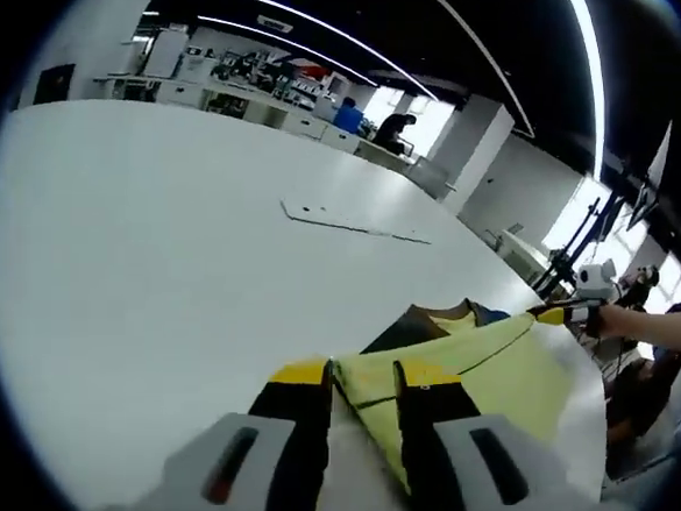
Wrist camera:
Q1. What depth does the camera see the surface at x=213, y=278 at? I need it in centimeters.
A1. 16.5 centimeters

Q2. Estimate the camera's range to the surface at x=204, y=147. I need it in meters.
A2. 0.355 meters

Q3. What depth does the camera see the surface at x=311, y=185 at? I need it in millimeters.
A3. 407 millimeters

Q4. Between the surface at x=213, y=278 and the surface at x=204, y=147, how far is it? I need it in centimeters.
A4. 31.7 centimeters

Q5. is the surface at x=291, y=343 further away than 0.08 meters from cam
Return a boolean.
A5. true

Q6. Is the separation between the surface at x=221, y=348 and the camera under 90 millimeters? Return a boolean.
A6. false

